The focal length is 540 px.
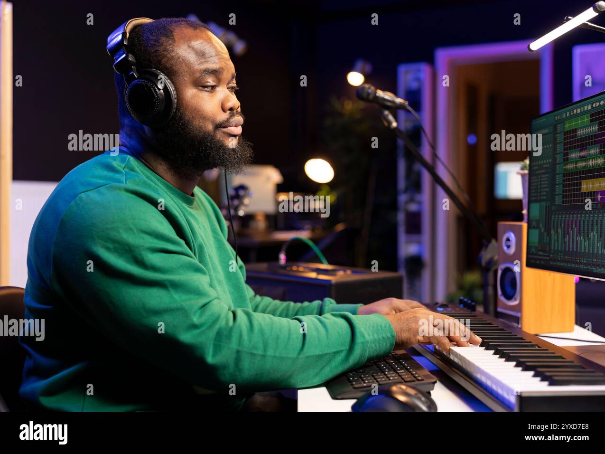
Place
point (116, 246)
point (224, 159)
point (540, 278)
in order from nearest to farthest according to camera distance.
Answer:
point (116, 246), point (224, 159), point (540, 278)

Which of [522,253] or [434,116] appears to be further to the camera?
[434,116]

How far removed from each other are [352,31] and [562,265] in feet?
18.1

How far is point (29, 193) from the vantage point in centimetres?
307

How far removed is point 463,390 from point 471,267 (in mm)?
5654

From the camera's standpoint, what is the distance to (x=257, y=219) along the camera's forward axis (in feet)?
18.0

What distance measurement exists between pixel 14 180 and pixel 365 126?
343 centimetres

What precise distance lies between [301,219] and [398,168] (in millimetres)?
1199

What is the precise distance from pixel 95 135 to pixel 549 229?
3.77m

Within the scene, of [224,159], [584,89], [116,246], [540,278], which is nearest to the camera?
[116,246]

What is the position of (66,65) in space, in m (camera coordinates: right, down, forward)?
(-1.73, -1.19, 3.96)

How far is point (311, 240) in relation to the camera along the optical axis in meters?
5.04

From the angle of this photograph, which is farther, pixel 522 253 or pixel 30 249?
pixel 522 253

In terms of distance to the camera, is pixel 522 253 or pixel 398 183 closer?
pixel 522 253

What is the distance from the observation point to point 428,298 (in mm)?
5676

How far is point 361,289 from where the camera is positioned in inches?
82.6

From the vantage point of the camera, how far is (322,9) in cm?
640

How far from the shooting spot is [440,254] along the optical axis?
5.72 m

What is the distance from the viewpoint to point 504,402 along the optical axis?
2.71 ft

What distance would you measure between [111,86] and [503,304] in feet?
12.1

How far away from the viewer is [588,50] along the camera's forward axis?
200 inches

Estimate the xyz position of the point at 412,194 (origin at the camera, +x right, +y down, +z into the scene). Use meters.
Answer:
(1.17, -0.35, 5.72)

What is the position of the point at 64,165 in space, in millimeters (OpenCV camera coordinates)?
(-1742, -449, 3945)
